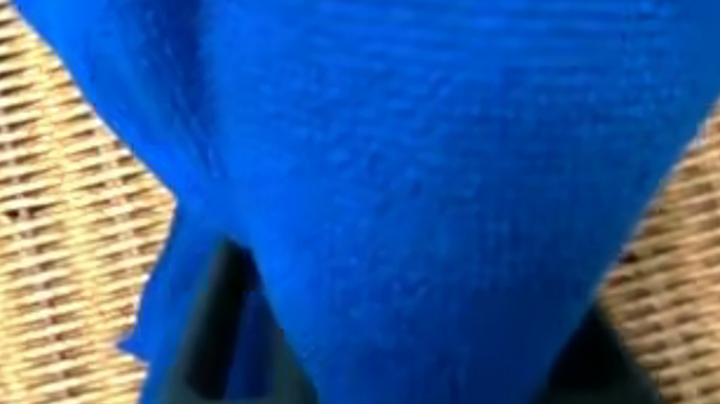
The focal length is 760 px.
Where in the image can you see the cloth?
(439, 69)

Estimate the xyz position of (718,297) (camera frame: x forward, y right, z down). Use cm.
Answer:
(22.8, 10.4, 2.7)

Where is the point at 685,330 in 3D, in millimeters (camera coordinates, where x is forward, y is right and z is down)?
(226, 94, 37)

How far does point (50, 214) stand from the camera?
21.7cm

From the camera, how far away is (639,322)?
22.5cm

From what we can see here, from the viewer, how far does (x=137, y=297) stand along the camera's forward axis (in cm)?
21.6

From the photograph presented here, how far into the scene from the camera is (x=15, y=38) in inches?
8.63

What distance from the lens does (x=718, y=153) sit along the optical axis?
232 mm

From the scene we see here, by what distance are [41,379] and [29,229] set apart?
0.142 ft

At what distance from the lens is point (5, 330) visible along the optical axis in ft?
0.697

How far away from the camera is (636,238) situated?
229mm

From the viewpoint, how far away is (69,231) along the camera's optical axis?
0.217 metres
